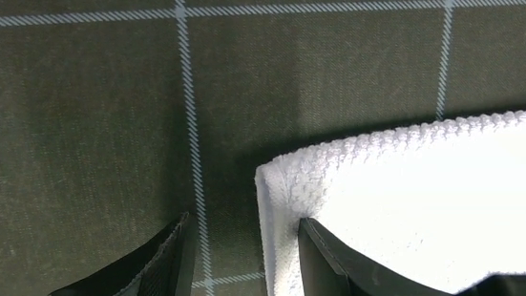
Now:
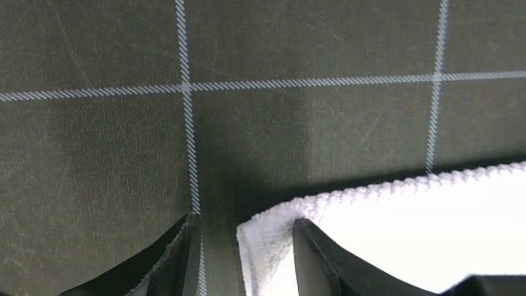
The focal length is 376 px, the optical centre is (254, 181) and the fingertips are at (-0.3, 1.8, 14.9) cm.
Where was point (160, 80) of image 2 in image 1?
[152, 4]
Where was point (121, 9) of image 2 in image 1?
out of view
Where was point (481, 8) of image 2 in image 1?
out of view
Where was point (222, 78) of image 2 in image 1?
[220, 3]
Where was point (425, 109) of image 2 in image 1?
[436, 39]
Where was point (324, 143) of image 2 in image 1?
[330, 77]
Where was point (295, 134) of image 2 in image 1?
[299, 66]
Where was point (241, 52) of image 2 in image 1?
out of view
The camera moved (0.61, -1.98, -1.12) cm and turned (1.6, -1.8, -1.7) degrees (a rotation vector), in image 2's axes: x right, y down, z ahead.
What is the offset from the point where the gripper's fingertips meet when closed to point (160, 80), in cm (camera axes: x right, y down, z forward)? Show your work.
In image 1: (152, 4)
Lens distortion: small
With the camera's turn undone = (152, 4) rotated by (-1.6, 1.8, 1.7) degrees = (171, 15)
Parallax in y = 15 - 80 = -65 px
Pixels from centre = 15 - 181 = -166 px
Depth = (focal length * move down - pixels from centre * move ahead) / parallax = (376 * (-1.98) - (-166) * (-1.12)) / (-65) = (-744.48 - 185.92) / (-65) = -930.4 / (-65) = 14.3 cm
Right of the camera = (x - centre x) * depth / focal length = (160 - 254) * 14.3 / 376 = -3.6 cm
Down from the camera = (y - centre y) * depth / focal length = (80 - 181) * 14.3 / 376 = -3.8 cm
Offset = (right, down, depth) - fingertips = (-3.6, -3.8, 14.3) - (-0.3, 1.8, 14.9) = (-3.3, -5.6, -0.6) cm
Between the fingers? no
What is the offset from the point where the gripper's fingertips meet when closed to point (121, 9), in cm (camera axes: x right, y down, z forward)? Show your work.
In image 1: out of view, so can't triangulate
Depth ≈ 13.3 cm
Right of the camera ≈ -4.8 cm
Down from the camera ≈ -6.2 cm
Offset = (right, down, depth) - fingertips = (-4.8, -6.2, 13.3) - (-0.3, 1.8, 14.9) = (-4.5, -8.0, -1.6) cm
Between the fingers? no
